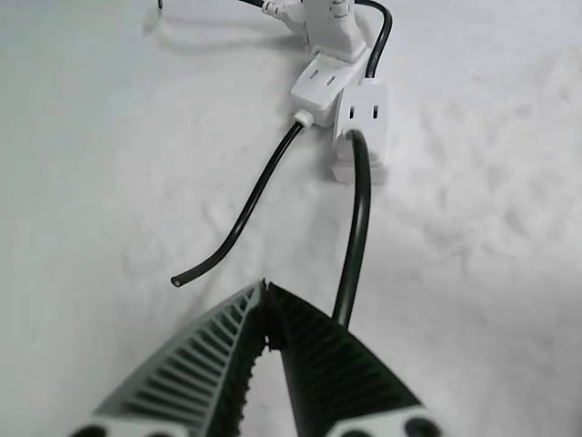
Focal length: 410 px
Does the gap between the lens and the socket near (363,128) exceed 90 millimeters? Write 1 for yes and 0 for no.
1

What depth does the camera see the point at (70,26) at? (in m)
About 0.32 meters.

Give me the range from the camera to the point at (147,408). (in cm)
The depth is 8 centimeters.

